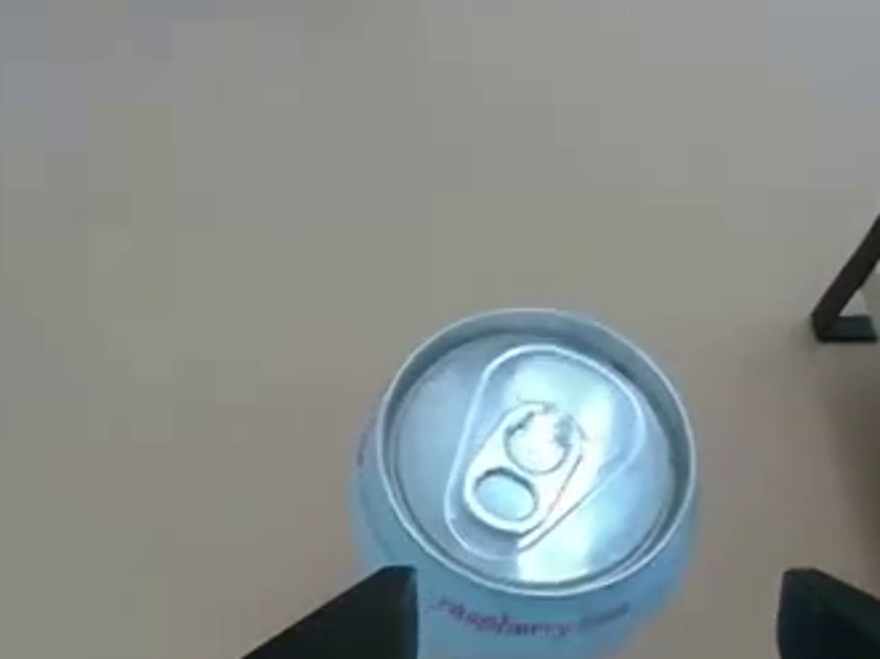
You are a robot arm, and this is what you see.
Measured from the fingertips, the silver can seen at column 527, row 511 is 32mm away.
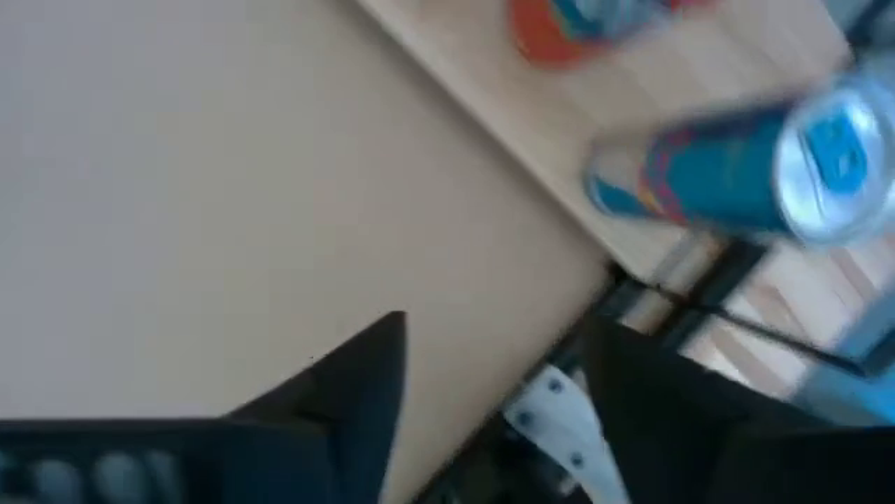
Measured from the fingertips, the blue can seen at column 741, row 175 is 105mm away.
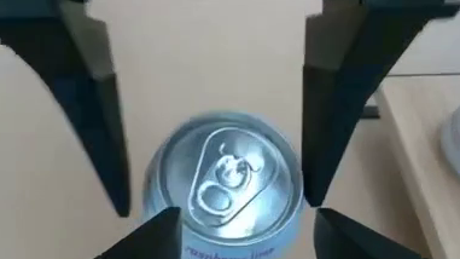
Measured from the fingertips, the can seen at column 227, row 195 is 33mm away.
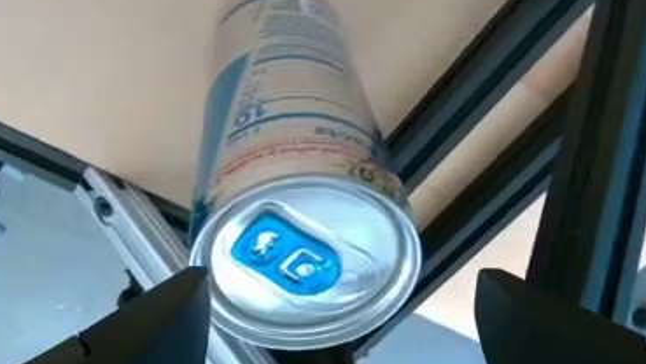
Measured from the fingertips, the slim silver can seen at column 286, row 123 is 44mm away.
